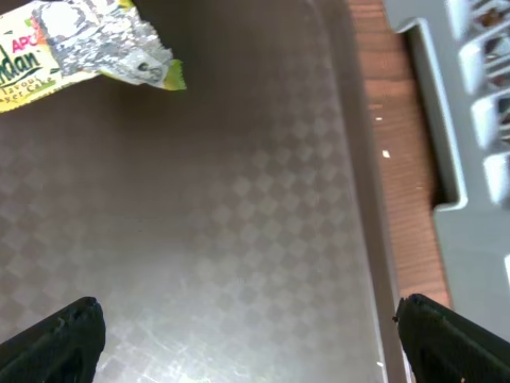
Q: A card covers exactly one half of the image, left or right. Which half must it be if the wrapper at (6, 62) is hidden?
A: left
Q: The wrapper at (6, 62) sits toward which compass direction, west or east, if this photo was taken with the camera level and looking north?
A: west
